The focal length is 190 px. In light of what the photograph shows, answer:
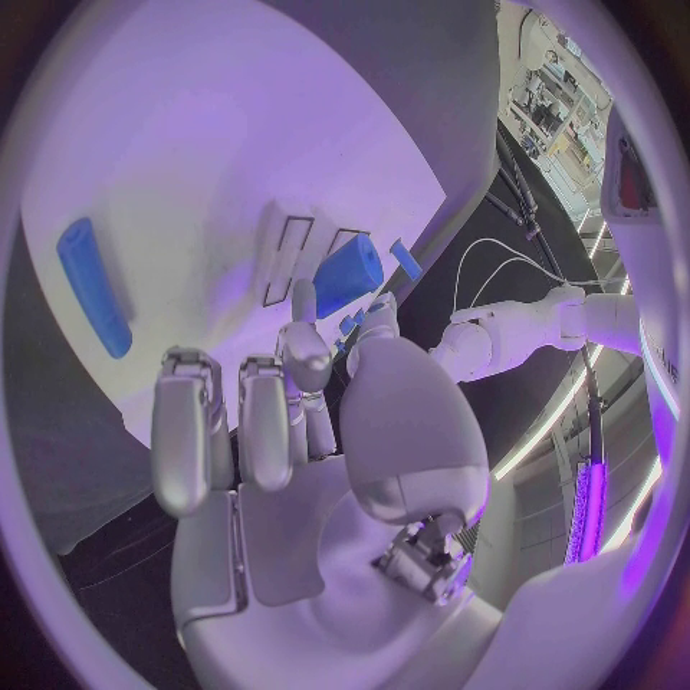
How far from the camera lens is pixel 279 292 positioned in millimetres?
124

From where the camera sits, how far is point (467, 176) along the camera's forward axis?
23.7cm

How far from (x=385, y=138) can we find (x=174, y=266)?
0.14 metres

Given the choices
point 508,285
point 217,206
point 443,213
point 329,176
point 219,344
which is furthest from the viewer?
point 508,285

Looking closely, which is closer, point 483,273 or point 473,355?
point 473,355

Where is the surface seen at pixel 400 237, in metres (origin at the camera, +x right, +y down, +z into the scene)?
(0.080, -0.108, 0.225)

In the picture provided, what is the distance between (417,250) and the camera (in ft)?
1.10

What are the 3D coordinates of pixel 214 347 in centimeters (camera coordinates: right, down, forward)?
(-9.2, 0.2, 12.8)

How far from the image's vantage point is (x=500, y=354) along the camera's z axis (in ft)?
0.94

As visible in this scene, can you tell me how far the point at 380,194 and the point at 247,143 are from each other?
114mm

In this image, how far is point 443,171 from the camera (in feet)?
0.58

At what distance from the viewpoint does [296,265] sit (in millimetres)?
116

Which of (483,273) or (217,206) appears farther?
(483,273)

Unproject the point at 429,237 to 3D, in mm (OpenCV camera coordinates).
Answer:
(179, -166, 332)

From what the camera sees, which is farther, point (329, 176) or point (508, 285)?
point (508, 285)

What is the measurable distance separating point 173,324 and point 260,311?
6.6 centimetres

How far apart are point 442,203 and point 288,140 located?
10.96 inches

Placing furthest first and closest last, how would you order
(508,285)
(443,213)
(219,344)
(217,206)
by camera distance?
(508,285) → (443,213) → (219,344) → (217,206)

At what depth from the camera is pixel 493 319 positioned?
290mm

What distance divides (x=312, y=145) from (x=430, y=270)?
66.4cm

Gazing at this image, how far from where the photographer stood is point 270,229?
93mm

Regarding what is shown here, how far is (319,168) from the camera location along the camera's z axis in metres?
0.09

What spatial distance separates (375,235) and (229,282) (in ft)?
0.46
